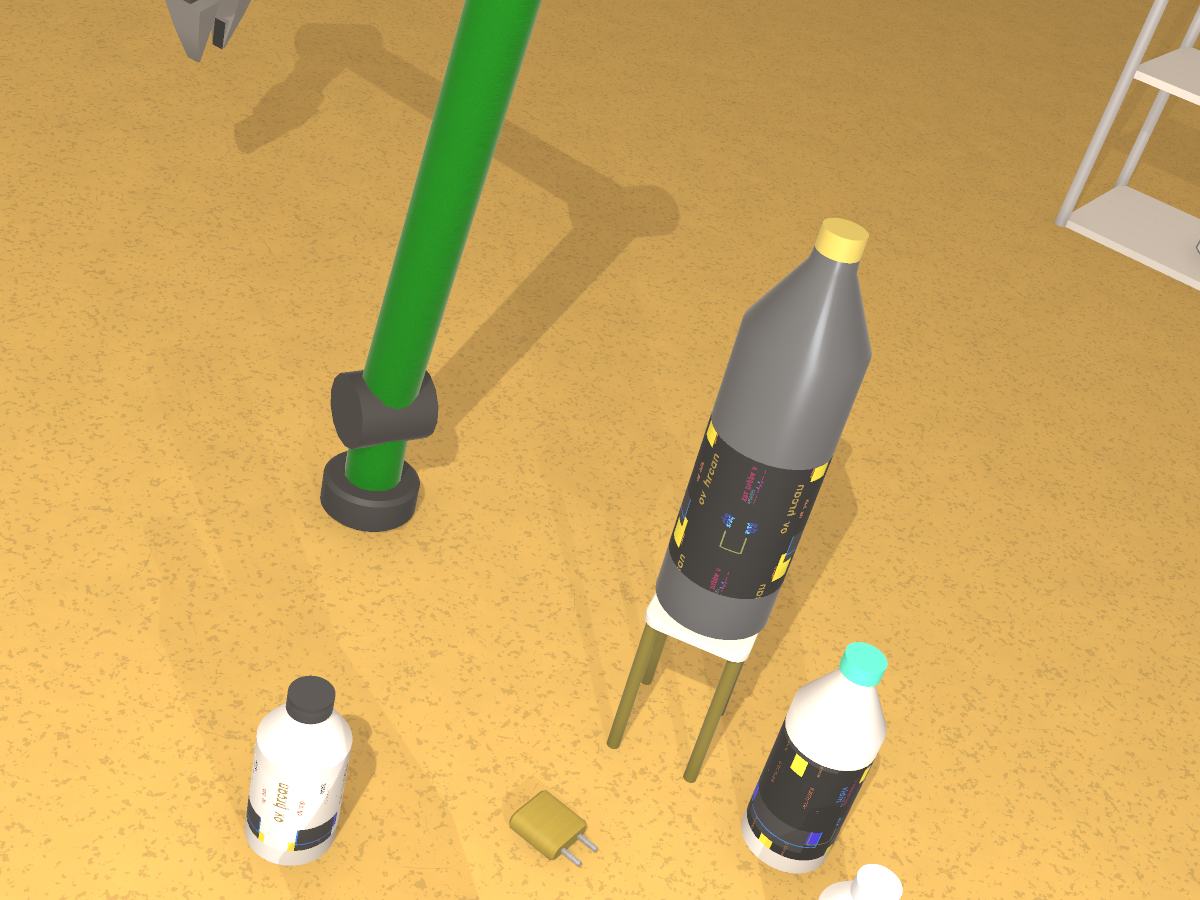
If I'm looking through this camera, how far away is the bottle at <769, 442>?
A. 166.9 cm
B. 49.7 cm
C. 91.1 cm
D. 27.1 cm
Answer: C
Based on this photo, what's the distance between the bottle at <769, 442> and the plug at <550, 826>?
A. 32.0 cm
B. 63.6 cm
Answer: A
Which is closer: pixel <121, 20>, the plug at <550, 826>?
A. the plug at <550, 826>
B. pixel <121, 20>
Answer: A
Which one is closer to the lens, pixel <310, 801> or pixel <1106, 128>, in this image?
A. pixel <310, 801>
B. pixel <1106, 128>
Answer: A
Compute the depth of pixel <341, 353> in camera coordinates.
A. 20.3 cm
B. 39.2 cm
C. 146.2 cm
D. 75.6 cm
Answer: C
